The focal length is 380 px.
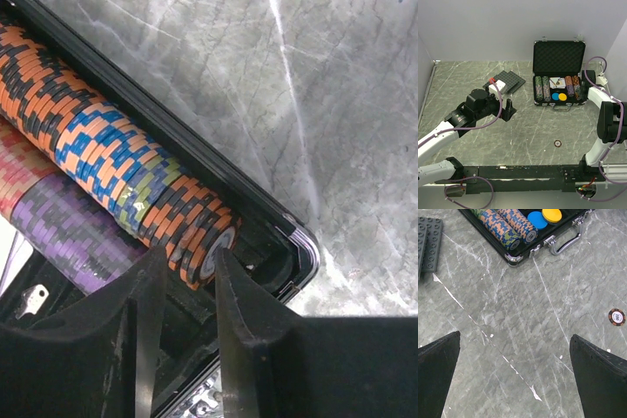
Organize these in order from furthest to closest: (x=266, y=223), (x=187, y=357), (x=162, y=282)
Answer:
1. (x=187, y=357)
2. (x=266, y=223)
3. (x=162, y=282)

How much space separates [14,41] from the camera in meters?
0.170

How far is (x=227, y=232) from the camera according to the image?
165 mm

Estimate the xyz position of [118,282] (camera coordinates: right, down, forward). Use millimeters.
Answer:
(-25, 20, 103)

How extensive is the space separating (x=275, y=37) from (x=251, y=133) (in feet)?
0.150

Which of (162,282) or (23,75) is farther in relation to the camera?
(23,75)

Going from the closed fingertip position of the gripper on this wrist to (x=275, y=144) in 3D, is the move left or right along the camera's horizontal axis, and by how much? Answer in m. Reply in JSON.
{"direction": "right", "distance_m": 0.041}

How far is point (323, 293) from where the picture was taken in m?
0.195

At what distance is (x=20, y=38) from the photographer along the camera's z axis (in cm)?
17.1

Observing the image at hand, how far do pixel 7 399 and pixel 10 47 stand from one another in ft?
0.567

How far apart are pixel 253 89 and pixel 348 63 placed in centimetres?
4.4

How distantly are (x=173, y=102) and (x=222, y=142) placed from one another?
34mm

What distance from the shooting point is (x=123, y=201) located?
16.2cm

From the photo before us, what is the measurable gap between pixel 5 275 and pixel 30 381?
198 mm

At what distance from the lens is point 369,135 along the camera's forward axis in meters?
0.175

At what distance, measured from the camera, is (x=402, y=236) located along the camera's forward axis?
180mm

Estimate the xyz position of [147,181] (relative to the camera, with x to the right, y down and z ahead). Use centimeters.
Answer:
(-2.6, -1.2, 15.9)

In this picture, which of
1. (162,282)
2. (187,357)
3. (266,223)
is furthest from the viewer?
(187,357)

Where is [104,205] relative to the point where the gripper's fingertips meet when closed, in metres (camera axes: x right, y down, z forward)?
(-0.040, -0.019, 0.023)

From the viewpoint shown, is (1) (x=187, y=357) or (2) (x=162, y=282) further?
(1) (x=187, y=357)

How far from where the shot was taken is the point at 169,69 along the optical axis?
194 millimetres

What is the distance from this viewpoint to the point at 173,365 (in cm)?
19.4

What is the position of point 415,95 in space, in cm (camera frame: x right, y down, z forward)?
(9.1, -5.0, 16.7)

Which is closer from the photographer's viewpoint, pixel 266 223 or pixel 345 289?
pixel 266 223

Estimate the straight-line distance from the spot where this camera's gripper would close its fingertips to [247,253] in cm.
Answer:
5.2

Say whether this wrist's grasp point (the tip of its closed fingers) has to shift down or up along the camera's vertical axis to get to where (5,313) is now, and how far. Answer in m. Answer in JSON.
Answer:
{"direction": "down", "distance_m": 0.048}

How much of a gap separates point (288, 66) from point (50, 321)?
153 millimetres
